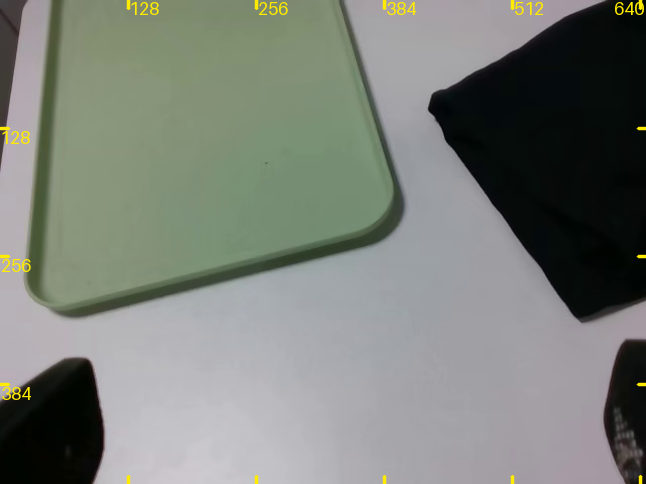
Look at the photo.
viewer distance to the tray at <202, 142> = 47.8 centimeters
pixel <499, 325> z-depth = 36.9 centimeters
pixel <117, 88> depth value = 52.3 centimeters
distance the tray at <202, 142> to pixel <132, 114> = 7.3 centimeters
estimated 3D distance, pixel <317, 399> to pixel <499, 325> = 11.7 centimeters
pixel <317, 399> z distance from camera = 36.4 centimeters
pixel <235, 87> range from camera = 50.1 centimeters
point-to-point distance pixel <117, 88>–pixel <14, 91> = 9.9 centimeters
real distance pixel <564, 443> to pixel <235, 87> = 35.1 centimeters
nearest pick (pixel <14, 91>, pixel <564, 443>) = pixel <564, 443>
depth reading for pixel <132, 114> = 50.5 centimeters
